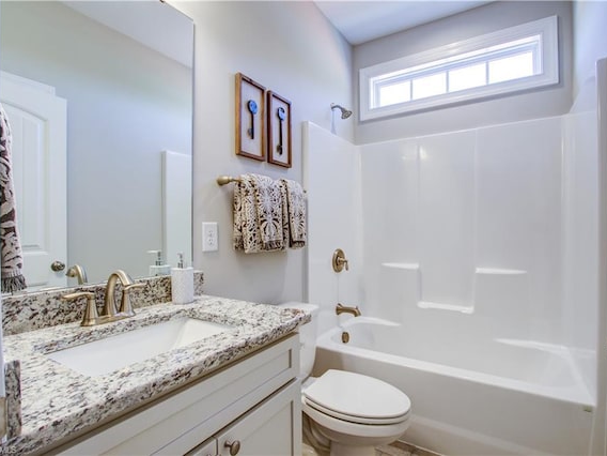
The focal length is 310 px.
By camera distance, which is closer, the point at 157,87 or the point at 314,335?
the point at 157,87

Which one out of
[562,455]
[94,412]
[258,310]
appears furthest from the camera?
[562,455]

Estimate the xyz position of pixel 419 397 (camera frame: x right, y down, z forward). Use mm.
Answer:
(614, 895, 1616)

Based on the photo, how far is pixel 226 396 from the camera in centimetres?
76

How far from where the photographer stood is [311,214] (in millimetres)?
2029

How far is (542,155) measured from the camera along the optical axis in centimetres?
204

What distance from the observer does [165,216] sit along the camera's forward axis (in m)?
1.23

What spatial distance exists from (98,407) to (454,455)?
5.71 feet

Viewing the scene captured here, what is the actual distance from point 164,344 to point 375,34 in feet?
9.04

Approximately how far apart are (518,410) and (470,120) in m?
1.91

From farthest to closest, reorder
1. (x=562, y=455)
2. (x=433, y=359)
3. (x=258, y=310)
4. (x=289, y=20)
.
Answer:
(x=433, y=359) > (x=289, y=20) > (x=562, y=455) > (x=258, y=310)

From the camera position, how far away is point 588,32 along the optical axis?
62.8 inches

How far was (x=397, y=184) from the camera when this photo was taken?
252 centimetres

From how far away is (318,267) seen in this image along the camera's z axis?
82.8 inches

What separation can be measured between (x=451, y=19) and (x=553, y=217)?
5.45 ft

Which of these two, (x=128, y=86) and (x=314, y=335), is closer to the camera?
(x=128, y=86)

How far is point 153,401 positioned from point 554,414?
5.46ft

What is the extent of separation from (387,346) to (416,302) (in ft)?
1.35

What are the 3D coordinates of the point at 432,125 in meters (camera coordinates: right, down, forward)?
(1.03, -0.82, 2.44)

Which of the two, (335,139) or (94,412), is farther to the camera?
(335,139)

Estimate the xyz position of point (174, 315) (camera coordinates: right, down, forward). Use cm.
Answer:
(-44, 30, 107)

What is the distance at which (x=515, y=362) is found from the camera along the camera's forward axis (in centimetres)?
200

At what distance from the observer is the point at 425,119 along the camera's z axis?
8.12ft
